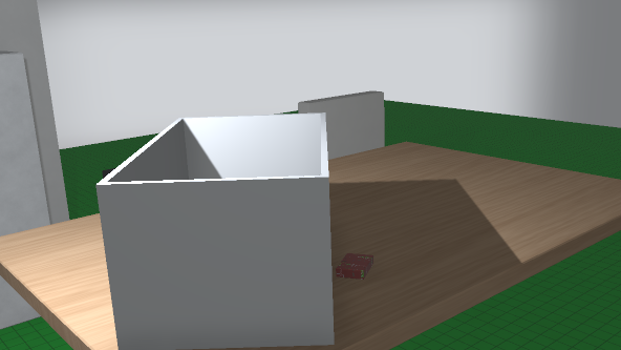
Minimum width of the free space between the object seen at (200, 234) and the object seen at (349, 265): 0.7 cm
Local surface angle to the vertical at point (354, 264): 89°
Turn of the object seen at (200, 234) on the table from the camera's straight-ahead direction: 1°
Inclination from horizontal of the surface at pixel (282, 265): 90°
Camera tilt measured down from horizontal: 15°
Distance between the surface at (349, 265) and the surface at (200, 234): 28.2 cm
